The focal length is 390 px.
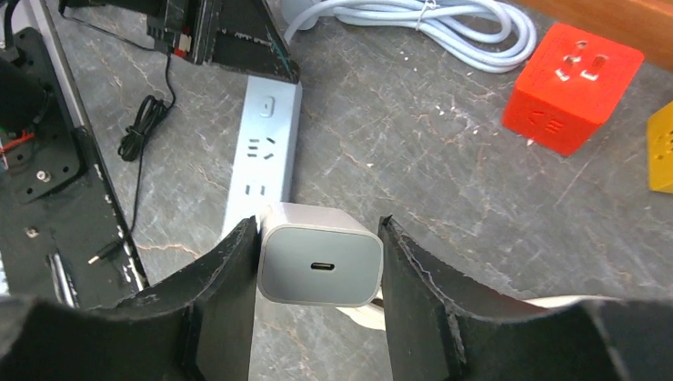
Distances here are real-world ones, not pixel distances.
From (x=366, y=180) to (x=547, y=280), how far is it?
0.151 metres

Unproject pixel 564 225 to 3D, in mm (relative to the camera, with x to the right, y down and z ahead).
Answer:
(168, 25, 295)

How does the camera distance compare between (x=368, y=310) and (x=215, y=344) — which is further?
(x=368, y=310)

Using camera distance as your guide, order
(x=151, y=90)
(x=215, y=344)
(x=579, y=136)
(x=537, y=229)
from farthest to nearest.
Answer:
(x=151, y=90) > (x=537, y=229) > (x=579, y=136) > (x=215, y=344)

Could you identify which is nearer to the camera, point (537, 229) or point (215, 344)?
point (215, 344)

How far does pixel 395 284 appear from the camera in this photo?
0.365ft

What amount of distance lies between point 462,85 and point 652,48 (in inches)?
5.51

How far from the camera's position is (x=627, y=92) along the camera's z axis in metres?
0.313

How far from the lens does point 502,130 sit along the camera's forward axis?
0.319m

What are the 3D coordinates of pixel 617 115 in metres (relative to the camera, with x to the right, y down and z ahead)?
(0.219, -0.058, 0.309)

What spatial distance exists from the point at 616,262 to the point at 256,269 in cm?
27.5

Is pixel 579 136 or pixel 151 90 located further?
pixel 151 90

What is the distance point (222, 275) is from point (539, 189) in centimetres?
28.1

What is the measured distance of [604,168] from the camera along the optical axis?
0.300 meters

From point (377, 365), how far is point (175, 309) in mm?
255

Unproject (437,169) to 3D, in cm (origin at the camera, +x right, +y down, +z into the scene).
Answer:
(8.1, -1.7, 31.9)

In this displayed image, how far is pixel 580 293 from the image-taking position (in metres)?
0.282

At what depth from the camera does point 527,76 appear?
267mm

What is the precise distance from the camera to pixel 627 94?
0.312 m

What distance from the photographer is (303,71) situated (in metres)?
0.360

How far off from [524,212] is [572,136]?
0.063 metres

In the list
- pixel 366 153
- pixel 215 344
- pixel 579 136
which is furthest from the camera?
pixel 366 153

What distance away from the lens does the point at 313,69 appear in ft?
1.178
